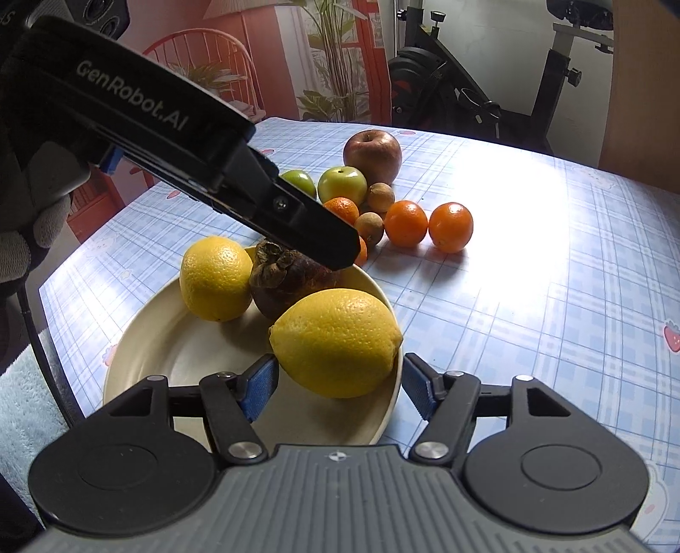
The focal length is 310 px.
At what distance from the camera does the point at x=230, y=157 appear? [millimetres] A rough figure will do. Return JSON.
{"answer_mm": 72}
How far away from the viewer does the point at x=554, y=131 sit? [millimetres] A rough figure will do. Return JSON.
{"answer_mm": 930}
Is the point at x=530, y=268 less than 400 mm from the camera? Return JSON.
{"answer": true}
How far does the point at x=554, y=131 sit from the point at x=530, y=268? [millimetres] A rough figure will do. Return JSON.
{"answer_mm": 1160}
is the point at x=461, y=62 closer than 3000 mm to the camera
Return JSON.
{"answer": true}
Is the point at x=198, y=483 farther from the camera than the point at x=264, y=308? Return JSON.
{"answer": false}
